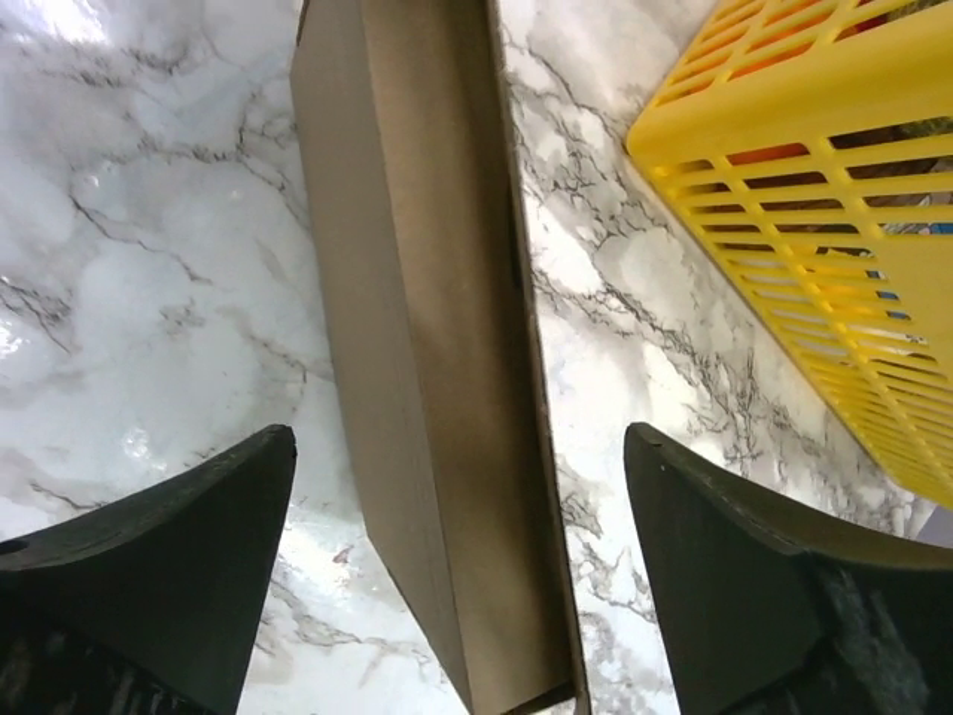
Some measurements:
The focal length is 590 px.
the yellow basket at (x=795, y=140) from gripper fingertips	167 mm
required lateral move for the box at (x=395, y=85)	left
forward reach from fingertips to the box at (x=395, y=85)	39 mm
